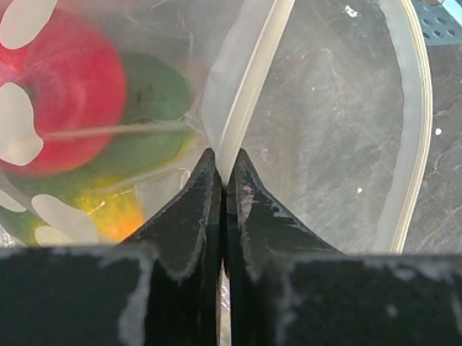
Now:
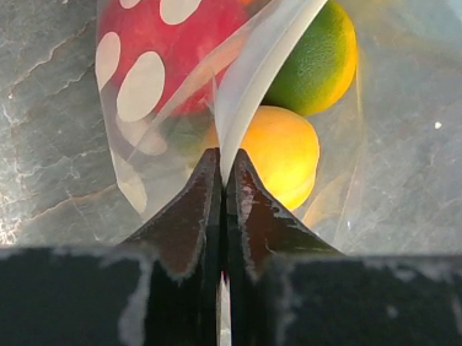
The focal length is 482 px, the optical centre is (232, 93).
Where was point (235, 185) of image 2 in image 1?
on the gripper
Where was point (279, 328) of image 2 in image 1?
on the gripper
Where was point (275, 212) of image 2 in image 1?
on the gripper
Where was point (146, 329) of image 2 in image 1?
on the gripper
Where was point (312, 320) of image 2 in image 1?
on the gripper
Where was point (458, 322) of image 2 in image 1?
on the gripper
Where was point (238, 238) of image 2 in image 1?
on the gripper
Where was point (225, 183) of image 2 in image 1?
on the gripper
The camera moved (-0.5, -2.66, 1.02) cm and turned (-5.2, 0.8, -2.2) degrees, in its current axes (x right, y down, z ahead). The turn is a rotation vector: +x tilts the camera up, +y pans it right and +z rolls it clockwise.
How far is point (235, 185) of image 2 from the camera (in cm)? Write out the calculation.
Match in image 1: it moves with the camera, so can't triangulate
Depth by eye ≈ 11.1 cm
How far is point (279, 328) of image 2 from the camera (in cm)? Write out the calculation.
Match in image 1: it moves with the camera, so can't triangulate
Depth by eye ≈ 3.2 cm
